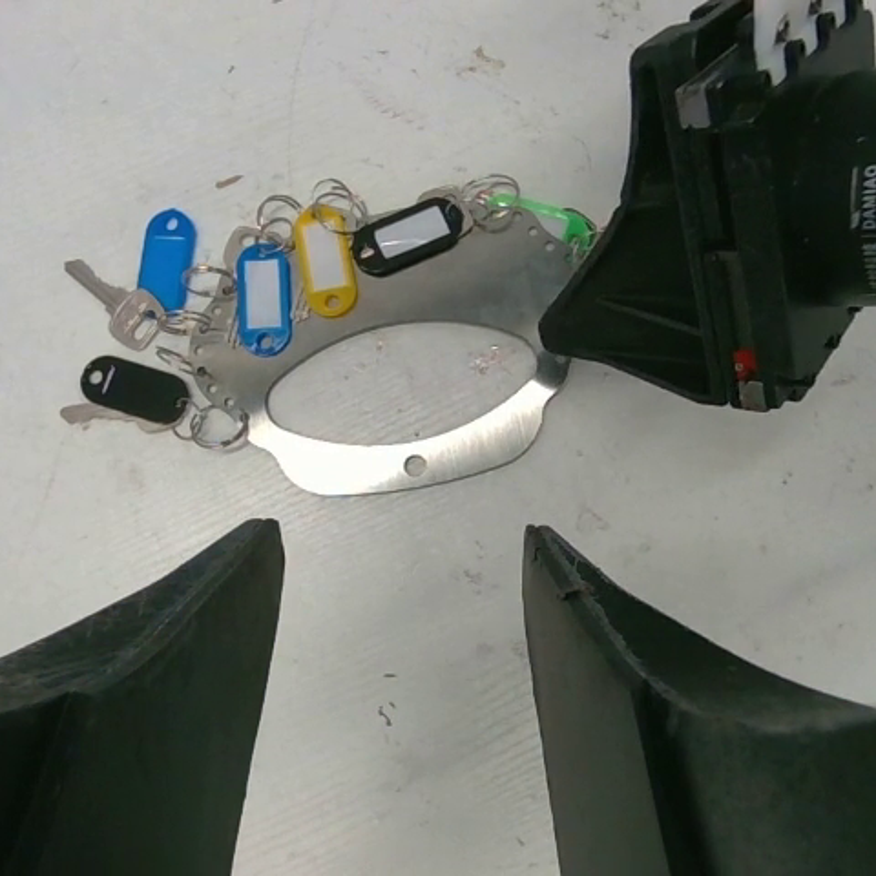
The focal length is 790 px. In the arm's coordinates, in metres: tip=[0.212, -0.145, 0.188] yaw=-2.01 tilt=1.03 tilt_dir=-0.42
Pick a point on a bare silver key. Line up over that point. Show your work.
Bare silver key: pixel (137, 314)
Spot straight below the gripper: (425, 552)
Error right in the image ≈ -0.126 m
Error up in the image ≈ 0.101 m
Image right, in the arm's axes = (cos(yaw), sin(yaw)) = (cos(-2.01), sin(-2.01)) = (-0.425, -0.905)
Image up, in the arm's axes = (-sin(yaw), cos(yaw)) = (0.905, -0.425)
Move = error right × image right + error up × image up = -0.126 × (-0.425, -0.905) + 0.101 × (0.905, -0.425) = (0.145, 0.071) m
New position = tip + move = (0.212, -0.145) + (0.145, 0.071) = (0.357, -0.074) m
Distance to move = √(0.145² + 0.071²) = 0.161 m
Already lined up (within 0.02 m)? 0.161 ≥ 0.02, so no
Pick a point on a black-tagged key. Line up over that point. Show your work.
Black-tagged key: pixel (417, 232)
Spot straight below the gripper: (425, 552)
Error right in the image ≈ -0.005 m
Error up in the image ≈ 0.136 m
Image right, in the arm's axes = (cos(yaw), sin(yaw)) = (cos(-2.01), sin(-2.01)) = (-0.425, -0.905)
Image up, in the arm's axes = (-sin(yaw), cos(yaw)) = (0.905, -0.425)
Move = error right × image right + error up × image up = -0.005 × (-0.425, -0.905) + 0.136 × (0.905, -0.425) = (0.125, -0.053) m
New position = tip + move = (0.212, -0.145) + (0.125, -0.053) = (0.337, -0.198) m
Distance to move = √(0.125² + (-0.053)²) = 0.136 m
Already lined up (within 0.02 m)? 0.136 ≥ 0.02, so no
